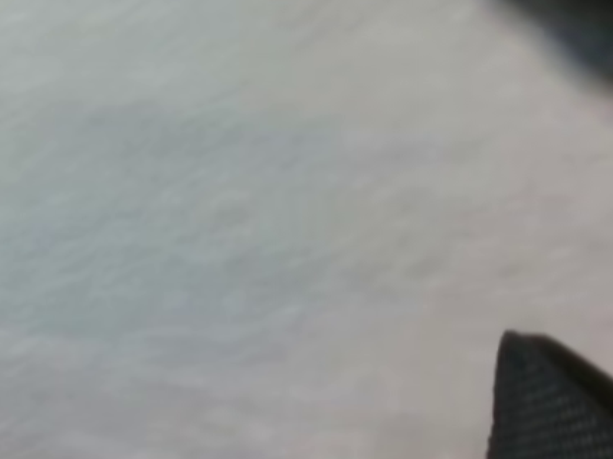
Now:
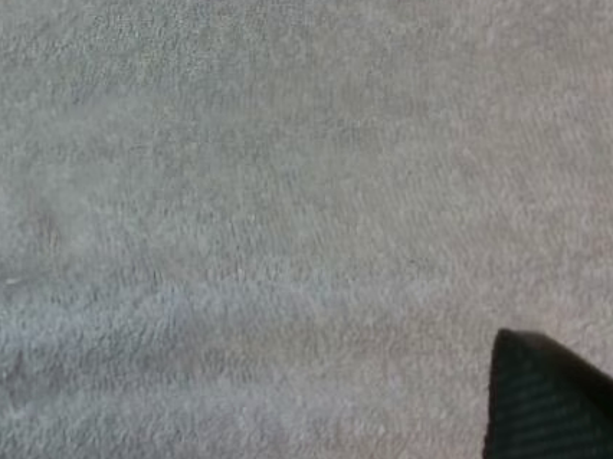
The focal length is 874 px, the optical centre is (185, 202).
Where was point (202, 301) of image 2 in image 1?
out of view
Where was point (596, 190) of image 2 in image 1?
out of view
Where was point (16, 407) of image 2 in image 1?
out of view
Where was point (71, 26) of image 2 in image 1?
[527, 280]
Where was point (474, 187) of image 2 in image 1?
out of view
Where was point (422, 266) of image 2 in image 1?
out of view
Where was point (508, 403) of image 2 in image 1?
on the gripper
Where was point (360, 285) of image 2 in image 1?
out of view
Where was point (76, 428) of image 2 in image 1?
out of view
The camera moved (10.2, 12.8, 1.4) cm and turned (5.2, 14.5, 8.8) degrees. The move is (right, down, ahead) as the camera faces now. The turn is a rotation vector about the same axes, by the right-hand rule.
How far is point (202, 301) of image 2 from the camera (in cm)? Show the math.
Same point in image 1: out of view, so can't triangulate
Estimated depth ≈ 29.7 cm
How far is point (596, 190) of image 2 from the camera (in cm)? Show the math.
Same point in image 1: out of view, so can't triangulate
Estimated depth ≈ 29.3 cm
